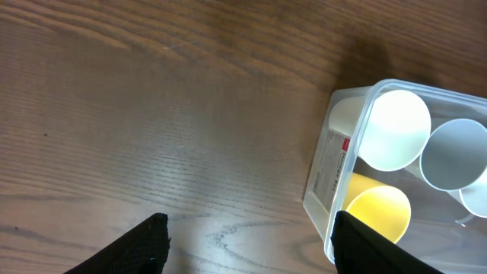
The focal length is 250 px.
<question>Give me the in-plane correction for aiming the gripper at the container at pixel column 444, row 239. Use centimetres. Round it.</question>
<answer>right by 31 cm, down by 24 cm</answer>
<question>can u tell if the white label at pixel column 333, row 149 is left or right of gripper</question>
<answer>right</answer>
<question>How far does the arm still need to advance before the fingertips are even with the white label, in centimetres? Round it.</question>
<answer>16 cm</answer>
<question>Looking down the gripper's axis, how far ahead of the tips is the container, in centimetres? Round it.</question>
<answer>20 cm</answer>
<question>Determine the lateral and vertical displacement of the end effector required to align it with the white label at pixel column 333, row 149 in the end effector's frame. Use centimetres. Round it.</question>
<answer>right by 10 cm, down by 6 cm</answer>
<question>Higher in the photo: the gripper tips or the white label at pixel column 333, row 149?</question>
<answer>the white label at pixel column 333, row 149</answer>
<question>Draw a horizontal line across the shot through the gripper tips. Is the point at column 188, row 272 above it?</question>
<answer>no</answer>
